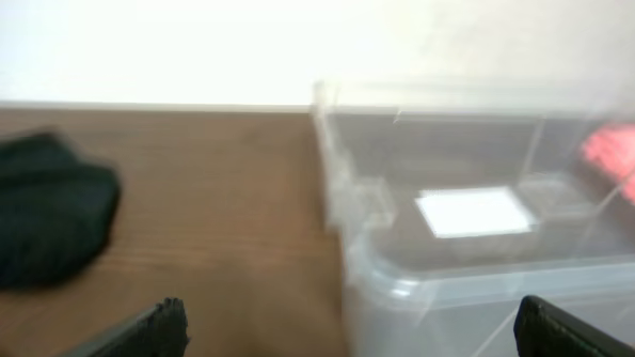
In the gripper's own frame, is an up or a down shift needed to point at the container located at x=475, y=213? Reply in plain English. You'd move down.
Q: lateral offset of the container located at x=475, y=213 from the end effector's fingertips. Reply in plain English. I'd say 6.1 inches right.
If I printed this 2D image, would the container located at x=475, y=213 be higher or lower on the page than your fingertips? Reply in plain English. The container located at x=475, y=213 is higher in the 2D image.
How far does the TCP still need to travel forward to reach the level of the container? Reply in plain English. That'd be 11.2 inches.
